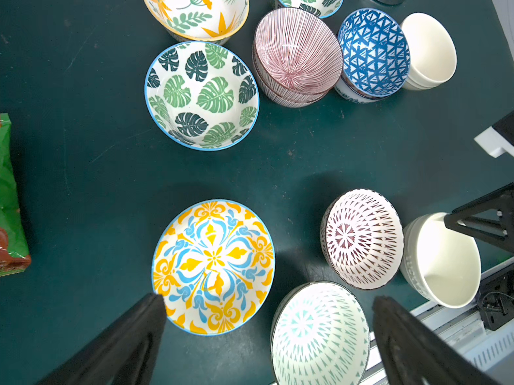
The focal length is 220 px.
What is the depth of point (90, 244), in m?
0.235
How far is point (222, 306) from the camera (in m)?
0.231
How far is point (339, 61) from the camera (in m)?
0.275
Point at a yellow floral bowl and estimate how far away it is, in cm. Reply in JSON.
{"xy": [212, 266], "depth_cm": 25.5}
